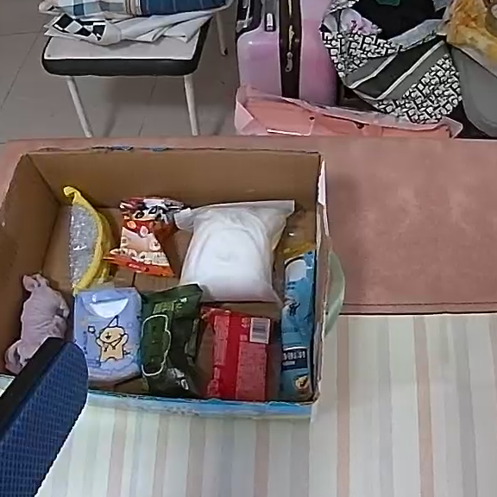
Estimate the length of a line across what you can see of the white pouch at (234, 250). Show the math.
Physical size ~ 10.2 cm
Opposite edges: (234, 203), (234, 301)
Size in pixels = 301 - 203 = 98 px
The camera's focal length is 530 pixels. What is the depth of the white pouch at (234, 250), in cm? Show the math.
Distance = focal length * physical size / size in pixels = 530 * 10.2 / 98 = 55.2 cm
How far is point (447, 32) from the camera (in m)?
1.20
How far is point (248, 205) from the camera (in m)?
0.57
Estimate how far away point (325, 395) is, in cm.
50.2
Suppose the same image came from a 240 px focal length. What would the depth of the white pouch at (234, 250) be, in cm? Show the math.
Distance = focal length * physical size / size in pixels = 240 * 10.2 / 98 = 25.0 cm
